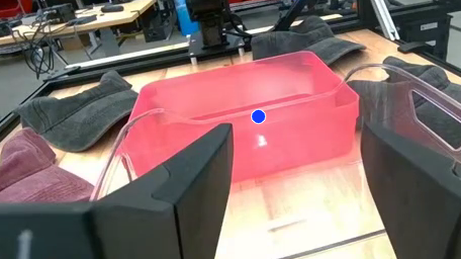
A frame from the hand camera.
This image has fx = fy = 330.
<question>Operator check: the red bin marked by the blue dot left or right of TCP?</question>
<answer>From what I can see, left.</answer>
